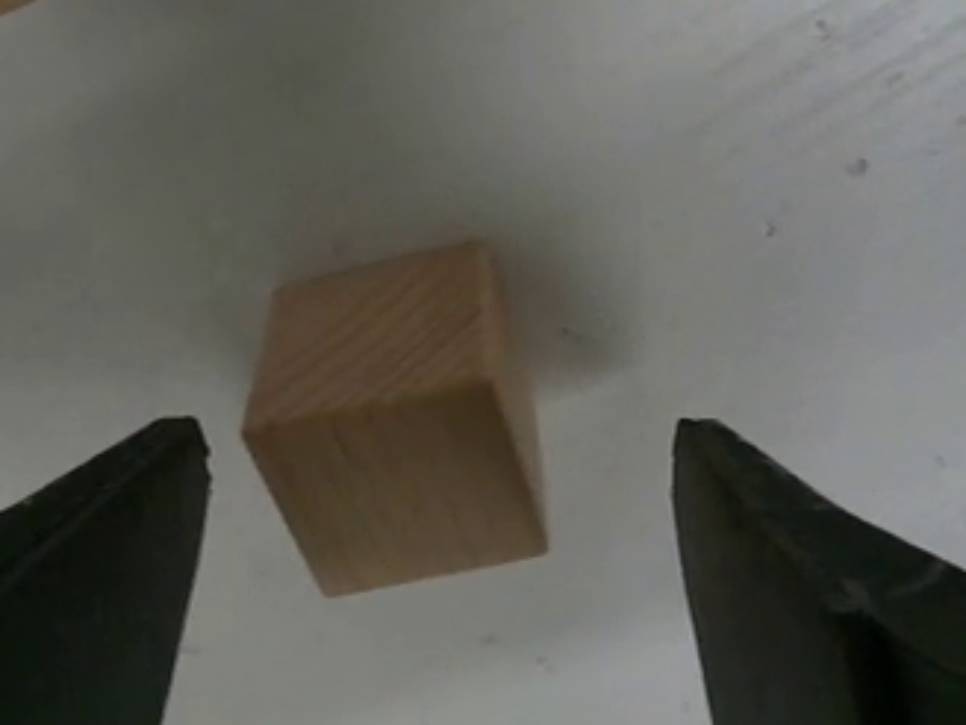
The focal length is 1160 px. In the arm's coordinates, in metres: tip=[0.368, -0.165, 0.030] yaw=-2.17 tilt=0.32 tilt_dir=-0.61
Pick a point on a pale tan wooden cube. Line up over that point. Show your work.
Pale tan wooden cube: pixel (393, 440)
Going straight down, the gripper lands at: (431, 442)
Error right in the picture ~ -0.003 m
Error up in the picture ~ 0.011 m
Picture right, in the arm's axes = (cos(yaw), sin(yaw)) = (cos(-2.17), sin(-2.17)) = (-0.564, -0.826)
Picture up, in the arm's axes = (-sin(yaw), cos(yaw)) = (0.826, -0.564)
Move = error right * picture right + error up * picture up = -0.003 * (-0.564, -0.826) + 0.011 * (0.826, -0.564) = (0.011, -0.004) m
New position = tip + move = (0.368, -0.165) + (0.011, -0.004) = (0.379, -0.169) m
Distance to move = sqrt(0.011**2 + (-0.004)**2) = 0.012 m
Lined up already (within 0.02 m)? 0.012 < 0.02, so yes
